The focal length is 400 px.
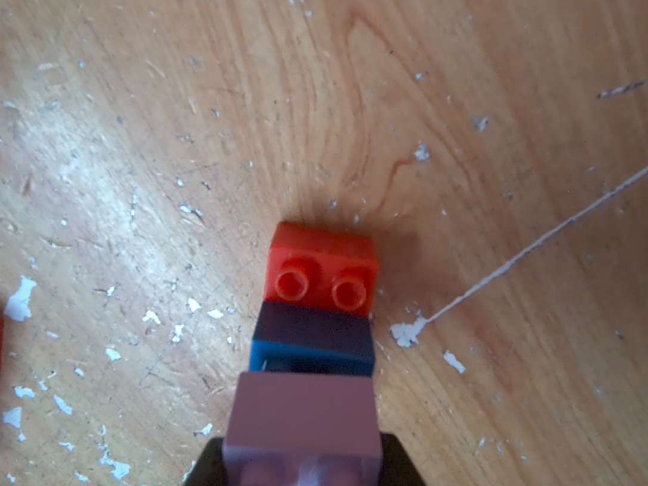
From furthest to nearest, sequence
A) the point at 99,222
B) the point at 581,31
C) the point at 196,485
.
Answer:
the point at 99,222 → the point at 581,31 → the point at 196,485

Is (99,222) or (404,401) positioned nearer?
(99,222)

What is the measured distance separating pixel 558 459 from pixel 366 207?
12.1cm

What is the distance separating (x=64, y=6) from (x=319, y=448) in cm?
13.0

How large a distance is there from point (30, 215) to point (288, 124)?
0.09 m

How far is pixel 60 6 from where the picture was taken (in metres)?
0.11

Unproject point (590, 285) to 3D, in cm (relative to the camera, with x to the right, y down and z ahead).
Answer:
(8.7, 1.3, 13.6)

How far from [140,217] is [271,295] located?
0.172 ft

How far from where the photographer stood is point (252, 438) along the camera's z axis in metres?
0.08

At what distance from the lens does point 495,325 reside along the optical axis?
142mm

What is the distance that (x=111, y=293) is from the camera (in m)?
0.14

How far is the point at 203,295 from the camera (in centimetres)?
14.1

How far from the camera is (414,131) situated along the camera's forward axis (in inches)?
4.74

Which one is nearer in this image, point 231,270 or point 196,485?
point 196,485

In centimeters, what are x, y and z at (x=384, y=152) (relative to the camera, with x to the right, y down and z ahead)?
(1.8, -2.6, 12.3)

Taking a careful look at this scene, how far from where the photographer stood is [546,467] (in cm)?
16.3

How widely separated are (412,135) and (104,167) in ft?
0.32

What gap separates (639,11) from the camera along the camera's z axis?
0.11 meters

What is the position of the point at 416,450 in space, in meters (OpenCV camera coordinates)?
(0.036, 0.076, 0.162)

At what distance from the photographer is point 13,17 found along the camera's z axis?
111 millimetres

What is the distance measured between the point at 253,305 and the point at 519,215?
0.09m

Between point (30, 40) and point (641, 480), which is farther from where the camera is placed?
point (641, 480)

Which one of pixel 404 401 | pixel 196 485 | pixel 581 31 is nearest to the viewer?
pixel 196 485
